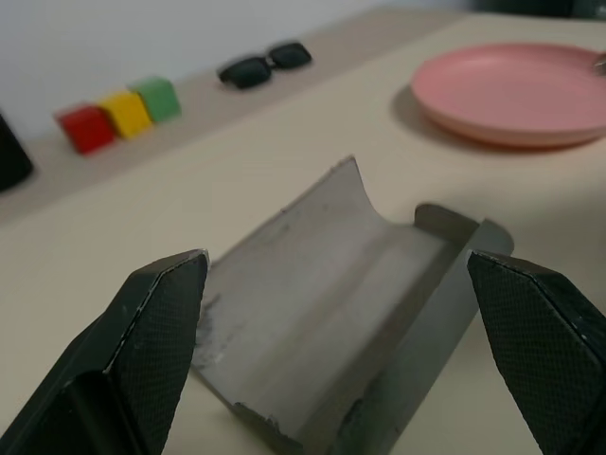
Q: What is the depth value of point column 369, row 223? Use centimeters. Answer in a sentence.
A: The estimated depth of point column 369, row 223 from the camera is 25.5 cm.
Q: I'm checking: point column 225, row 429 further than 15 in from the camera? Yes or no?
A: No.
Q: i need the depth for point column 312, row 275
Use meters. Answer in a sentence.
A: Point column 312, row 275 lies at roughly 0.229 m from the camera.
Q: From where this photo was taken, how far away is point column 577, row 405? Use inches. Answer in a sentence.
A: From the viewpoint of this photo, point column 577, row 405 is 2.4 in away.
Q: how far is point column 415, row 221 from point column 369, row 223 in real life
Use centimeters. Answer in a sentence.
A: The direct distance between point column 369, row 223 and point column 415, row 221 works out to 3.0 cm.
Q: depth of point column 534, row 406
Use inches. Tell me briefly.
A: The depth of point column 534, row 406 is 2.9 in.
